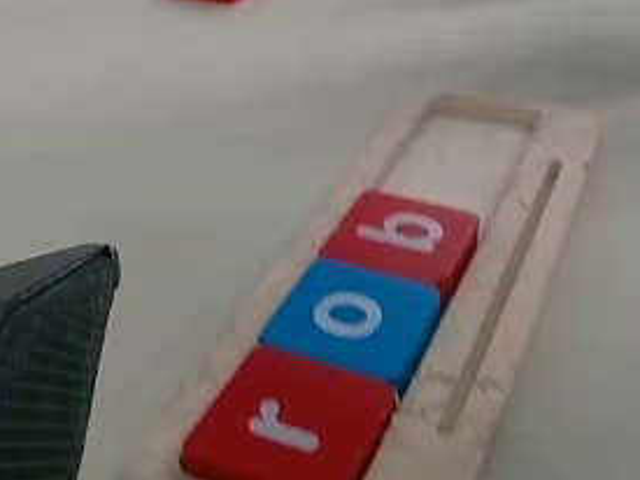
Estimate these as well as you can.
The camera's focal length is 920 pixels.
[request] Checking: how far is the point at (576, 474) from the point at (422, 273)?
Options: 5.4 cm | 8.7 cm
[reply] 5.4 cm
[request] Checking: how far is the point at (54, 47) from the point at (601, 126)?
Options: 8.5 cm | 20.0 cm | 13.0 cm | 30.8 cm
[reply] 20.0 cm
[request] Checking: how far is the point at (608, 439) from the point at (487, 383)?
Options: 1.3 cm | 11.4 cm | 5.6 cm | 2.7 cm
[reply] 2.7 cm
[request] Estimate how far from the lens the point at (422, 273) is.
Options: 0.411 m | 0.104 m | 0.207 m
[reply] 0.207 m
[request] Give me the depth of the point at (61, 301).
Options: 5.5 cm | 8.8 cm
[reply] 8.8 cm
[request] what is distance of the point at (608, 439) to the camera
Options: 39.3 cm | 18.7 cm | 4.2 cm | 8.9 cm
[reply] 18.7 cm
